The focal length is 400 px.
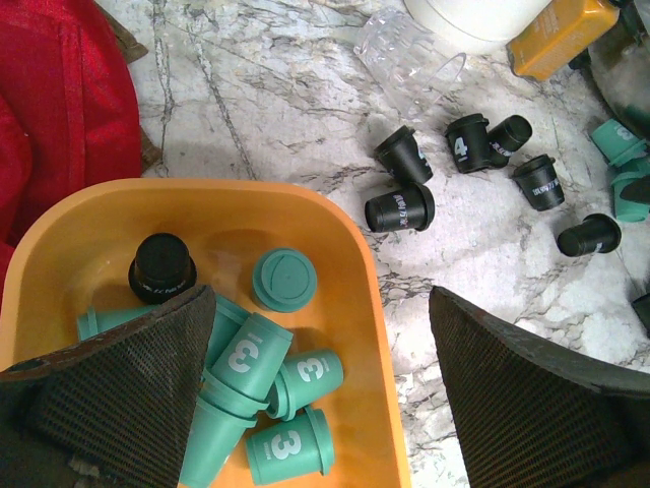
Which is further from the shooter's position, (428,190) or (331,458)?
(428,190)

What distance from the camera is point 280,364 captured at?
0.197 m

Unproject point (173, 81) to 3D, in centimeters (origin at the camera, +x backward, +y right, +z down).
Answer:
(-27.7, -10.6, -11.5)

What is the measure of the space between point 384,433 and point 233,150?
7.92 inches

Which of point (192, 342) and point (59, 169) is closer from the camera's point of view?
point (192, 342)

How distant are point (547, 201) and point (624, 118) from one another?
0.581 feet

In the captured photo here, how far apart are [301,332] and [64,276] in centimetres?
13.3

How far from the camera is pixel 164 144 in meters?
0.262

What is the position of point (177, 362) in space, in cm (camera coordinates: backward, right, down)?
(-11.3, -4.2, 3.3)

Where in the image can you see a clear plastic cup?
(411,46)

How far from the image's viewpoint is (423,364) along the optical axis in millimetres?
277

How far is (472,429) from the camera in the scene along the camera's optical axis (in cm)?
10.5

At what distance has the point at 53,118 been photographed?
225 mm

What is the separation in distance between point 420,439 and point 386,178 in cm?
18.9

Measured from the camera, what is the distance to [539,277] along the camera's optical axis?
33.7 centimetres

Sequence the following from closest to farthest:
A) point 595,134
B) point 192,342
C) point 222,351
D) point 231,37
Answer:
point 192,342 → point 222,351 → point 231,37 → point 595,134

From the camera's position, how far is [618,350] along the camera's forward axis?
1.122ft

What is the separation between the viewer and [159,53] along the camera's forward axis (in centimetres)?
28.1
